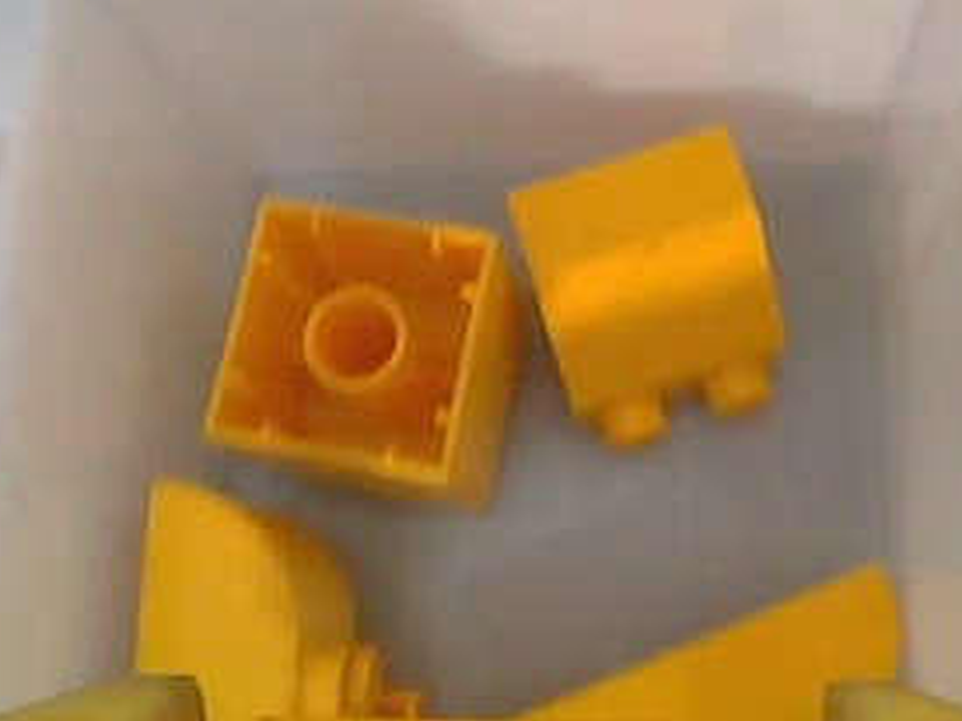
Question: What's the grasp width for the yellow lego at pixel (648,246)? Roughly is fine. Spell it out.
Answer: Thirty-one millimetres.

